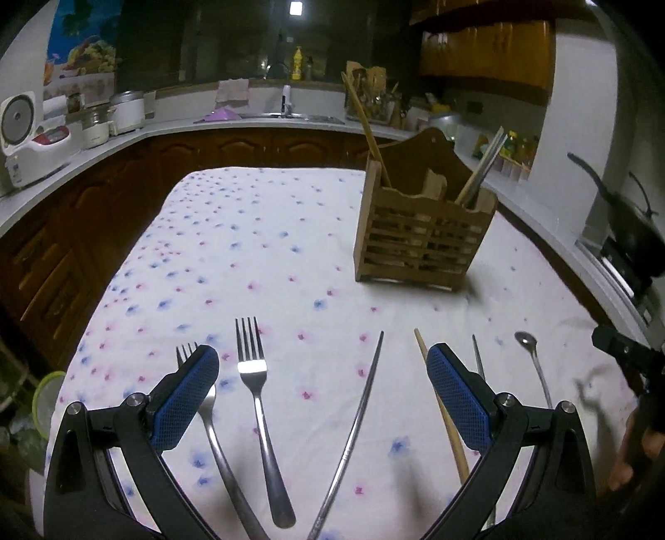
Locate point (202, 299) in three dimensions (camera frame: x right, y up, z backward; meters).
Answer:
(-0.123, -0.027, -0.247)

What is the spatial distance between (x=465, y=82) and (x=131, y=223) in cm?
204.0

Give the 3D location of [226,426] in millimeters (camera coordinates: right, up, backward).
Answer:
(-68, -112, -154)

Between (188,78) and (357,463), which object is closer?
(357,463)

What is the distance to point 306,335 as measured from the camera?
9.11 inches

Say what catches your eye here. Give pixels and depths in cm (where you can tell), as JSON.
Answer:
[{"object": "flowered tablecloth", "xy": [258, 258], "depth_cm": 31.0}, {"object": "metal chopstick", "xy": [357, 420], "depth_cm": 17.1}, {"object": "black pan", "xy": [624, 224]}, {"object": "wooden utensil holder", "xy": [420, 232], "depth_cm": 25.6}, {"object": "rice cooker", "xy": [25, 133]}, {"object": "spoon", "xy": [536, 369]}]

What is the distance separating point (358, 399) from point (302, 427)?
5.1cm

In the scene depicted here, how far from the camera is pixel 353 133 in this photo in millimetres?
1152

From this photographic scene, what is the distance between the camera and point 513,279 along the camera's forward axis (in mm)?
340

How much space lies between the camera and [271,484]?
0.125 m

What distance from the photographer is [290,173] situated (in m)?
0.548

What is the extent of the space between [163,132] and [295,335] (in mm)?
1359

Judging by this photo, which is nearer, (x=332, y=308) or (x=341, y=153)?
(x=332, y=308)

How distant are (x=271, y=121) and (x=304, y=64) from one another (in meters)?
0.691

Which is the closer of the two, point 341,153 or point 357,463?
point 357,463

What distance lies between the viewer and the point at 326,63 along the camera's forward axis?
1.375 meters

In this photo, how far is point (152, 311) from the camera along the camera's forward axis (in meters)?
0.223

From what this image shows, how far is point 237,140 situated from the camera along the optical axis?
3.645 ft
